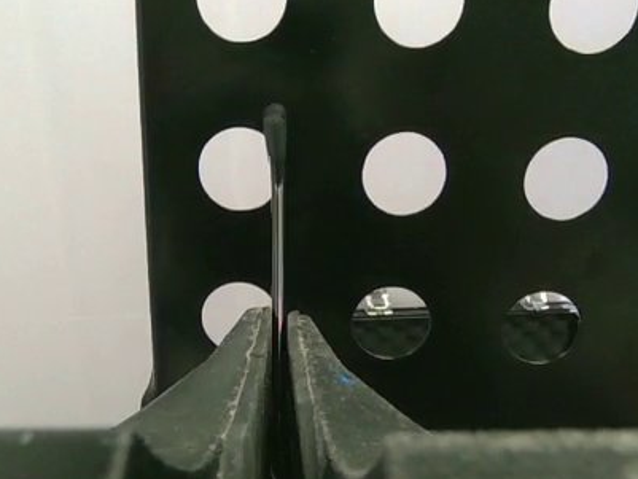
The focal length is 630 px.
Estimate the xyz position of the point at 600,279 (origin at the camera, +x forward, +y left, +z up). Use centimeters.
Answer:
(17.7, -7.8, -1.1)

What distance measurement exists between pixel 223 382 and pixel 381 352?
0.286 ft

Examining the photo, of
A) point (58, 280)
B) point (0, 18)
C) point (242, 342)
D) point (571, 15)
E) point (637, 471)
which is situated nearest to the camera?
point (637, 471)

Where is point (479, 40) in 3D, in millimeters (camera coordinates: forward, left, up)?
(159, -40, 50)

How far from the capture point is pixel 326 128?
164 mm

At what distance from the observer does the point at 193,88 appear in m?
0.160

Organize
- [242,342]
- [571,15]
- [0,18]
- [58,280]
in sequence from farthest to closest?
[58,280] → [0,18] → [571,15] → [242,342]

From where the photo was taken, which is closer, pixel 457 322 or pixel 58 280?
pixel 457 322

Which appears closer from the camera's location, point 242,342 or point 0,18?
point 242,342

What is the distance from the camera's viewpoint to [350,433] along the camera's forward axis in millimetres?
80

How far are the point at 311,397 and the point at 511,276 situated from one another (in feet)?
0.318

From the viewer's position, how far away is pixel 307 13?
156 mm

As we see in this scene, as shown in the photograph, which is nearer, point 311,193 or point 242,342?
point 242,342

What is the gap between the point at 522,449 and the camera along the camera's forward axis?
0.124 ft

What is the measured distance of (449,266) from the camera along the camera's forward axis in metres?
0.175

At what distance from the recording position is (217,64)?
15.8cm

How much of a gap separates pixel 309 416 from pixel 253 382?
0.015 m

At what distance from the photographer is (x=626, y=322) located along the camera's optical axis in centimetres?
18.1

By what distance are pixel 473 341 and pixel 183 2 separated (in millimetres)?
121

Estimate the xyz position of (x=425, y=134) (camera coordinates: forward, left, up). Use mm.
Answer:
(165, -28, 27)

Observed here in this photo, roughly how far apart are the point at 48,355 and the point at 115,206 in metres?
0.205

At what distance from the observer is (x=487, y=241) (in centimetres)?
17.4

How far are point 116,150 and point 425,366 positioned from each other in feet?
1.646
